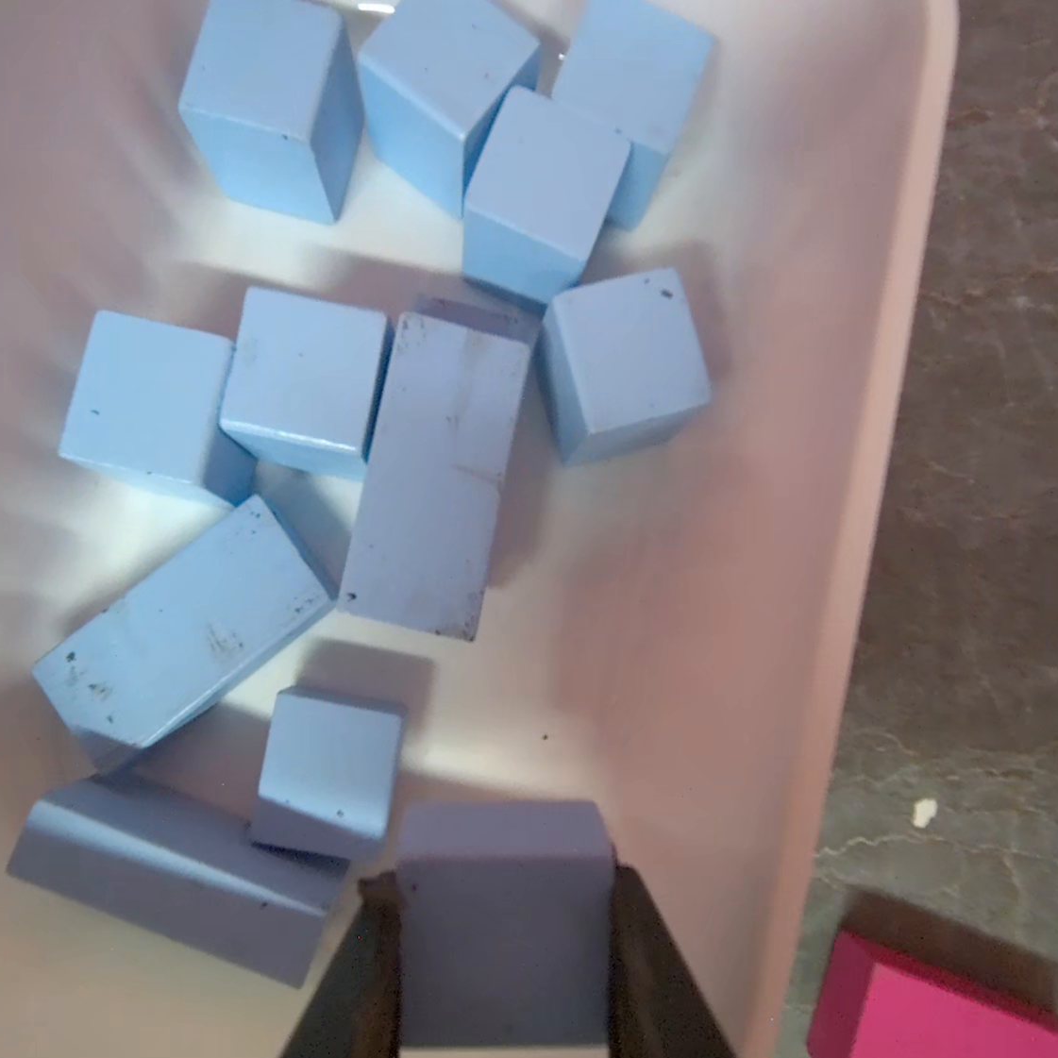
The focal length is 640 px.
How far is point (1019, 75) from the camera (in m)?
0.186
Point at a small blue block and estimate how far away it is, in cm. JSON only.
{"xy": [555, 159], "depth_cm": 13.9}
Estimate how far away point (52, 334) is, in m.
0.127
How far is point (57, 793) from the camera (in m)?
0.124
